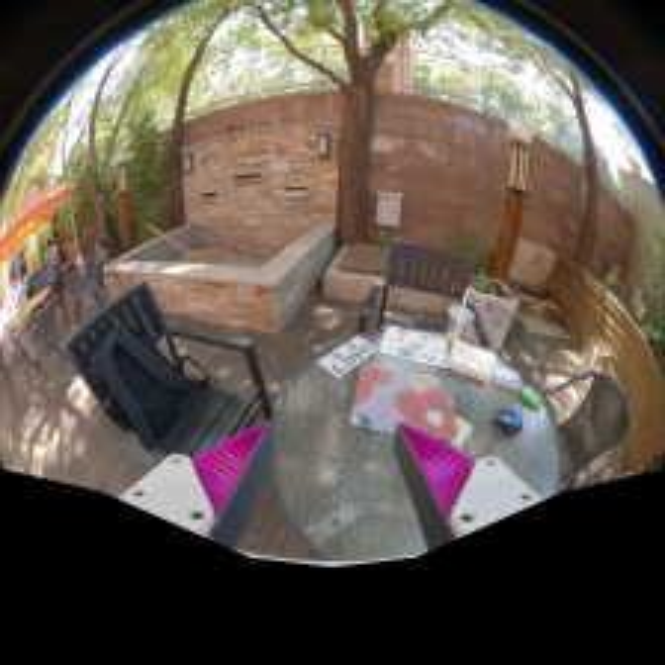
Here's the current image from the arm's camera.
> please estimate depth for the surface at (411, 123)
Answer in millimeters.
Somewhere near 2349 millimeters.
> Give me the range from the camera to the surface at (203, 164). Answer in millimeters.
Its depth is about 2908 millimeters.
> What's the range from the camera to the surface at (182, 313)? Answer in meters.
Maybe 2.135 meters.
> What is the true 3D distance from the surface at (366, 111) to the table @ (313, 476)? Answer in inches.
136.3 inches
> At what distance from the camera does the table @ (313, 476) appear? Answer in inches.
17.7 inches or so.
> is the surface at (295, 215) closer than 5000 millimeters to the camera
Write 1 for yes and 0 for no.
1
